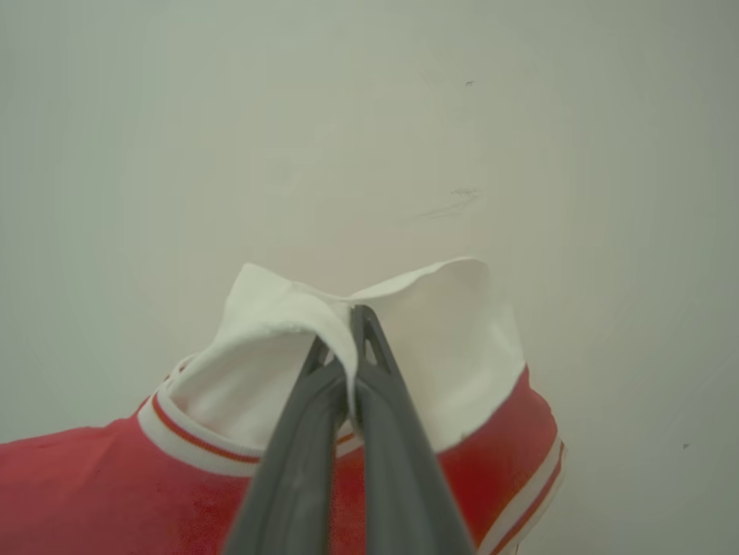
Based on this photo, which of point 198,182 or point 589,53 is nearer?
point 589,53

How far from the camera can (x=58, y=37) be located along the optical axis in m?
0.369

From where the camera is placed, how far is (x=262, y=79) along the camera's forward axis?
42.1cm

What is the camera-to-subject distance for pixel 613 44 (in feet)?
1.120

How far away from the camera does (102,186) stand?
17.27 inches

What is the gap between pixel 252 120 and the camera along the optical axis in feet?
1.411

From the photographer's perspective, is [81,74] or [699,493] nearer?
[699,493]

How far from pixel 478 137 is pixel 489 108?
0.030 meters

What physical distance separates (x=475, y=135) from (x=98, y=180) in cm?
43.5

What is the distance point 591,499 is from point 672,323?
0.600 feet

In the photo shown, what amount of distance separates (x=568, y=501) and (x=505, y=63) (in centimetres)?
43.6

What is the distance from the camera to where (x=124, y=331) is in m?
0.392

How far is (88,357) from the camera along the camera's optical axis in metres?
0.380

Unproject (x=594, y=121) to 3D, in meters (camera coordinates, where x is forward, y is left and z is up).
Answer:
(0.350, -0.208, 0.145)

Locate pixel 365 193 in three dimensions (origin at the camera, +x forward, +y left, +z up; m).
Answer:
(0.424, 0.006, 0.095)

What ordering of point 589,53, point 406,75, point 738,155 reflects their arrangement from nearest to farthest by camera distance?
point 738,155 → point 589,53 → point 406,75

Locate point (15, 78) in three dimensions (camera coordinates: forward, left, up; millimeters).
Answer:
(376, 377, 212)

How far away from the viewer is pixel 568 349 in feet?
1.199

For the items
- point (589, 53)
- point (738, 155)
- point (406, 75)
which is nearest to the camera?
point (738, 155)

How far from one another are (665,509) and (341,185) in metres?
0.446

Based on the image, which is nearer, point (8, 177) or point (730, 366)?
point (730, 366)

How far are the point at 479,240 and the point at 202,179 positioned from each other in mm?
319

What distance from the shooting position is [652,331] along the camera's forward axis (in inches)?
13.34
